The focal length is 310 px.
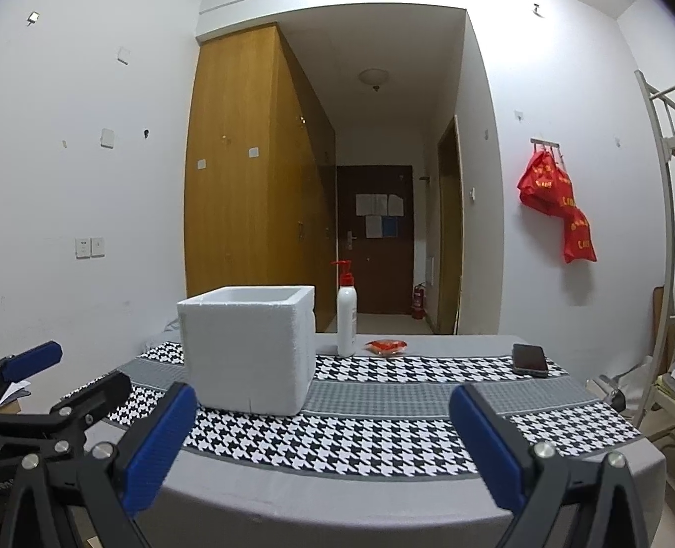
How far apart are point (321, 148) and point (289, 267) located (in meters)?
1.676

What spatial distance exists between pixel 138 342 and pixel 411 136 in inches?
158.41

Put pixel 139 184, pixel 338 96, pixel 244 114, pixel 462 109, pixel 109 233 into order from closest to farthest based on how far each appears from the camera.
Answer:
pixel 109 233 → pixel 139 184 → pixel 244 114 → pixel 462 109 → pixel 338 96

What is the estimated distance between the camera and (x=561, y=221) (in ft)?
4.345

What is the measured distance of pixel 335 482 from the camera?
25.8 cm

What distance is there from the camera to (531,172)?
1271 mm

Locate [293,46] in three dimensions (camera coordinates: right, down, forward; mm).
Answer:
(-321, -1826, 1910)

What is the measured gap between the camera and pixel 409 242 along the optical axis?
4.064 metres

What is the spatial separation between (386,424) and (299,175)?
2189 mm

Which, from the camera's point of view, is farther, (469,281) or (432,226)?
(432,226)

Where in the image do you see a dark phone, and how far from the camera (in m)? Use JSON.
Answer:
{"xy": [529, 359], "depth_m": 0.521}

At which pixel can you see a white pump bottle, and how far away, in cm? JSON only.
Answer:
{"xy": [347, 315], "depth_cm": 61.6}

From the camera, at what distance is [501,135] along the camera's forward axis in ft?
4.395

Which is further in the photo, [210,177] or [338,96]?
[338,96]

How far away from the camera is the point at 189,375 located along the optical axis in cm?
38.9

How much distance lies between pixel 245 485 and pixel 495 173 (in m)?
1.744

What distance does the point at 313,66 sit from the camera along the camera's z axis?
2.251 m

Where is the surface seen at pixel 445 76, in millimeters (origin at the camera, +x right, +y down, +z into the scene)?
(985, -1791, 2201)

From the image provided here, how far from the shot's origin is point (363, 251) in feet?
13.677
